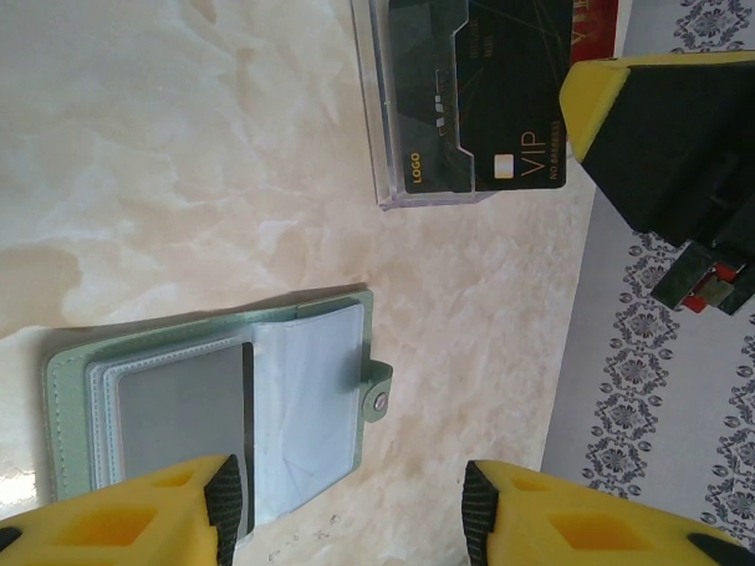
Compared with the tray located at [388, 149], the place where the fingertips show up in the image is lower.
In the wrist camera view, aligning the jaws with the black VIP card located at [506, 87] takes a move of 68 mm right and 63 mm up.
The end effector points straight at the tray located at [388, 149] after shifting 18 mm right and 33 mm up.
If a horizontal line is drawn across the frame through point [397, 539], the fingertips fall above it.
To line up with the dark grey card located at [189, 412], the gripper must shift left.
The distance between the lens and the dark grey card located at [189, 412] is 172 mm.
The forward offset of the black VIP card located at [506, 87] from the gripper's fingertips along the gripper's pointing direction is 168 mm.
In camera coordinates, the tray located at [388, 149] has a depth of 247 mm.
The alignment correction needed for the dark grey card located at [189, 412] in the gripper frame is 57 mm left and 38 mm down.
